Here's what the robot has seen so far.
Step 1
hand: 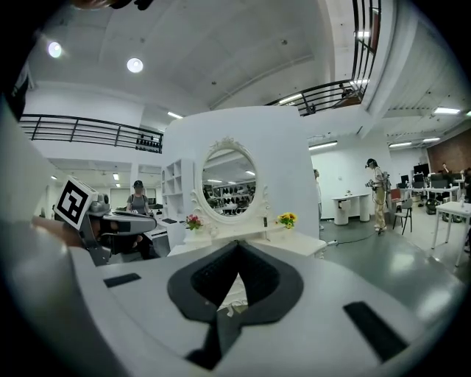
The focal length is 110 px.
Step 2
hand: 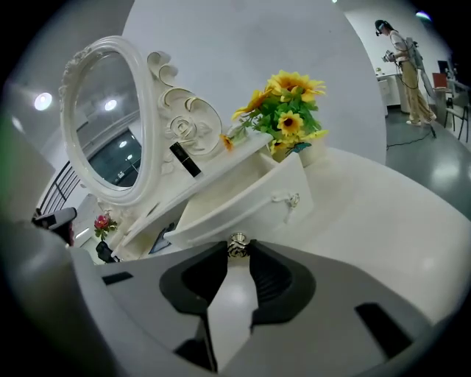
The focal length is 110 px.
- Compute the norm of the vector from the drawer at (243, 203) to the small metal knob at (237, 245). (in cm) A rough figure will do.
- 4 centimetres
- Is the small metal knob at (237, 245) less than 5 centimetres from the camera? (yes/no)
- no
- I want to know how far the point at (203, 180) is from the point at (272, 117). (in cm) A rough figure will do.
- 14 centimetres
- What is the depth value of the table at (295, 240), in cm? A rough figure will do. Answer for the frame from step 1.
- 67 centimetres
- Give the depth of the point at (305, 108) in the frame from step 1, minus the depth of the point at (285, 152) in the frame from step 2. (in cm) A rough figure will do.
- 215 centimetres
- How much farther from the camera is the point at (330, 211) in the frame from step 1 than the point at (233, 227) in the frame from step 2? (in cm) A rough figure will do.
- 271 centimetres
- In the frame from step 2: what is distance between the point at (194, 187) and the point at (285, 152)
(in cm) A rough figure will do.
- 15 centimetres
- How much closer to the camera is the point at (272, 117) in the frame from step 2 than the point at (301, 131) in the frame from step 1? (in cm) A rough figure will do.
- 85 centimetres
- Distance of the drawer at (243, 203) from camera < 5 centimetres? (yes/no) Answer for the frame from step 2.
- no
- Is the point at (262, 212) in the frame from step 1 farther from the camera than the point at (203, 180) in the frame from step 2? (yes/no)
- yes
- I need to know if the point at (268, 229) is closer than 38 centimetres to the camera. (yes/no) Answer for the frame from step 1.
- no
